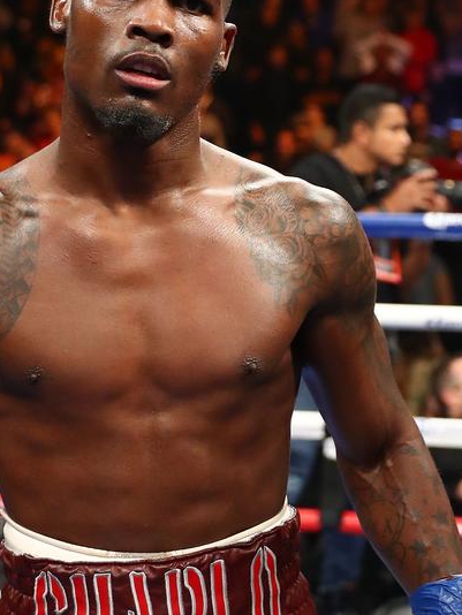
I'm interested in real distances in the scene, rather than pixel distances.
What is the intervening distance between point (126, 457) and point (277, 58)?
22.6 feet

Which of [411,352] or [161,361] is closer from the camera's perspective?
[161,361]

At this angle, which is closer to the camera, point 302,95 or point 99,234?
point 99,234

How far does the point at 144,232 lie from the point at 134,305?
0.08m

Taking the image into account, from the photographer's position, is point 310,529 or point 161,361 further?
point 310,529

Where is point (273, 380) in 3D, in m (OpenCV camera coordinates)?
(0.04, 0.07, 1.46)

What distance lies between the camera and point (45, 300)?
144cm

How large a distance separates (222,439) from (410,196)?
256 cm

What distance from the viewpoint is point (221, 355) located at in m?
1.43

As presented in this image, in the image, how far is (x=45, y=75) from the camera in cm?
817

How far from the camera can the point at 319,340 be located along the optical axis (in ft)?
4.98

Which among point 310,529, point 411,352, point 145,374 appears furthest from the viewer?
point 411,352

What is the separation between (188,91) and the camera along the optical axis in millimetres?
1457

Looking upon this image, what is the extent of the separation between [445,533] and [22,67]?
7228 millimetres

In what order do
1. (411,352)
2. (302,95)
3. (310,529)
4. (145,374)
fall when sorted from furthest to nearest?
(302,95) → (411,352) → (310,529) → (145,374)

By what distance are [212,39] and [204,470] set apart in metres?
0.43

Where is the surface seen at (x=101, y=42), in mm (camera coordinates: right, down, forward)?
(-127, -259, 1437)

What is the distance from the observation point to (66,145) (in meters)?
1.50

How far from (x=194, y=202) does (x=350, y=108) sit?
2.76 metres

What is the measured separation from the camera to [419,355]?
4333mm

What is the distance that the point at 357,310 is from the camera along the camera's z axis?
1528mm

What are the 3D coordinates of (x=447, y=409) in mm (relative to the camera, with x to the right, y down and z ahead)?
(589, 278, 3985)

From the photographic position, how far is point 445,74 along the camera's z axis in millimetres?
8193
